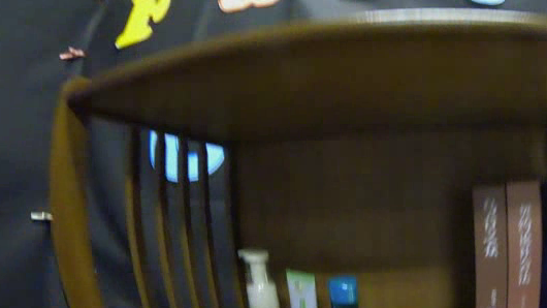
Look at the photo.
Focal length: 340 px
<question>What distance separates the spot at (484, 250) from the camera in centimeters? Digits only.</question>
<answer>28.3</answer>
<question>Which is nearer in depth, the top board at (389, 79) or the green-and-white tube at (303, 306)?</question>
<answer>top board</answer>
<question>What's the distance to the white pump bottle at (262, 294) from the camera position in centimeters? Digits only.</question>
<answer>42.4</answer>
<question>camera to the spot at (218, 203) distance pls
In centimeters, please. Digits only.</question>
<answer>55.5</answer>
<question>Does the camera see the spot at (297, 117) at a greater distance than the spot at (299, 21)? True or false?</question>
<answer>false</answer>
